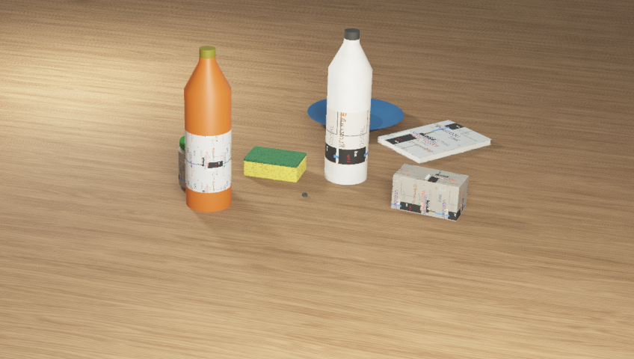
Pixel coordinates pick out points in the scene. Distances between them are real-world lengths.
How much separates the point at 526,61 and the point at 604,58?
234 mm

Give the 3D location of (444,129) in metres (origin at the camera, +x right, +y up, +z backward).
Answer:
(0.291, 0.115, -2.506)

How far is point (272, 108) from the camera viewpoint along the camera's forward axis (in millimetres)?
2632

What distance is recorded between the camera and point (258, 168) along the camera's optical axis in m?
2.243

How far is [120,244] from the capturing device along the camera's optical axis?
1.959m

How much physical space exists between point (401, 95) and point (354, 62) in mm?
625

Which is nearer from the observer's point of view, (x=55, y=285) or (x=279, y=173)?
(x=55, y=285)

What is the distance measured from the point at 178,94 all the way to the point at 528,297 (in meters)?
1.188

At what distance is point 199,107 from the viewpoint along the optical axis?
2.012 metres

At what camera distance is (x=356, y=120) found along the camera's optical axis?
7.152 ft

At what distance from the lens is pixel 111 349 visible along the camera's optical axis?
1646mm

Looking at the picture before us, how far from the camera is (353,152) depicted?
220.6 cm

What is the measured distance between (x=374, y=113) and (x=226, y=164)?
24.79 inches

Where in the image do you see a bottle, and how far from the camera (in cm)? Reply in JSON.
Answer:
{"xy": [208, 135], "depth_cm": 203.3}

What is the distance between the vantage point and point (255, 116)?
2.582m

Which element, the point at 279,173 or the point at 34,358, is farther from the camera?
the point at 279,173

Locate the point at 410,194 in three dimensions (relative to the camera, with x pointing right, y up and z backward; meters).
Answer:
(0.179, -0.028, -2.108)

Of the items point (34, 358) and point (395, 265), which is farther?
point (395, 265)

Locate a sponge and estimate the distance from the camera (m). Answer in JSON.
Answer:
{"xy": [274, 164], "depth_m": 2.229}
